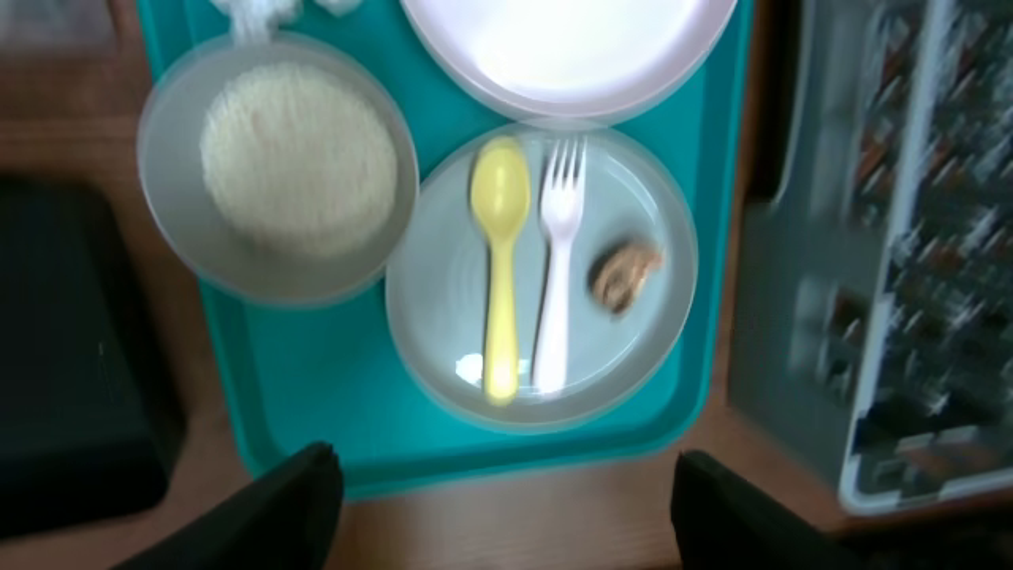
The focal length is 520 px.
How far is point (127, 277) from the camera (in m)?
0.271
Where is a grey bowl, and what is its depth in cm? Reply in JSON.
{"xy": [276, 279], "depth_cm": 26.1}
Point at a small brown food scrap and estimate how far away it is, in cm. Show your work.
Position in the image: (627, 263)
Edge pixels: (600, 303), (643, 244)
Apparent size = √((643 - 600)² + (303 - 244)²) = 73 px
Physical size ≈ 4.3 cm
Distance = focal length · physical size / apparent size = 520 · 4.3 / 73 = 30.6 cm
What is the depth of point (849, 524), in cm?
43.8
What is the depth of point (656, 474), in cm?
38.6
